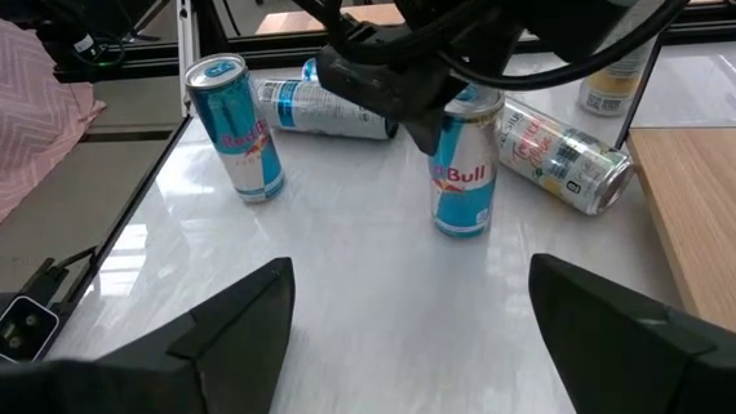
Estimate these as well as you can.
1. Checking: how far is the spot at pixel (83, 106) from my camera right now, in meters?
Roughly 2.156 meters from the viewpoint.
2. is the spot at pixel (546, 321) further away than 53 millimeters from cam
Yes.
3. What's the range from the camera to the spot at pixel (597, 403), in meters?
Its depth is about 0.079 meters.
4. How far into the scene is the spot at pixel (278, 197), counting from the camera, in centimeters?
42.7 centimeters from the camera.
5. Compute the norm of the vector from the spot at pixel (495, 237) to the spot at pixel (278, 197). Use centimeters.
It comes to 21.5 centimeters.
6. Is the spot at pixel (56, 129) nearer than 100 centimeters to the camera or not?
No.
